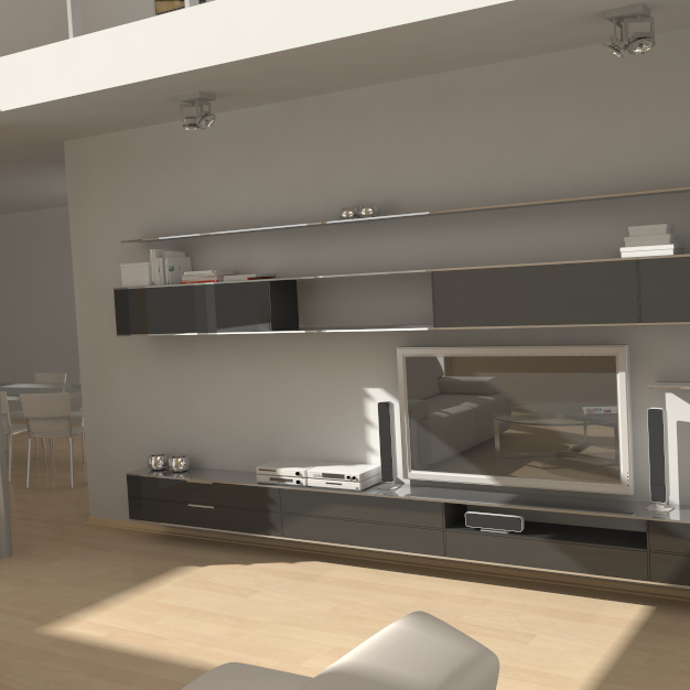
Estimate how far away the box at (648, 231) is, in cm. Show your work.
Edge pixels: (627, 231), (673, 228)
Real size: about 21.3 cm
Size in the image = sqrt((673 - 627)^2 + (231 - 228)^2) = 46 px
Focal length: about 980 px
Depth = focal length * real size / size in the image = 980 * 21.3 / 46 = 453.8 cm
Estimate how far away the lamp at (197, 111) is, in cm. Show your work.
Edge pixels: (181, 116), (215, 116)
Real size: about 18.7 cm
Size in the image = 215 - 181 = 34 px
Depth = focal length * real size / size in the image = 980 * 18.7 / 34 = 539.0 cm
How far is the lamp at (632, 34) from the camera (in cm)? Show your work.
Edge pixels: (634, 4), (634, 55)
Real size: about 21.2 cm
Size in the image = 55 - 4 = 51 px
Depth = focal length * real size / size in the image = 980 * 21.2 / 51 = 407.4 cm
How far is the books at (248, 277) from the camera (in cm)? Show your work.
Edge pixels: (222, 278), (275, 276)
Real size: about 31.6 cm
Size in the image = sqrt((275 - 222)^2 + (278 - 276)^2) = 53 px
Depth = focal length * real size / size in the image = 980 * 31.6 / 53 = 584.3 cm
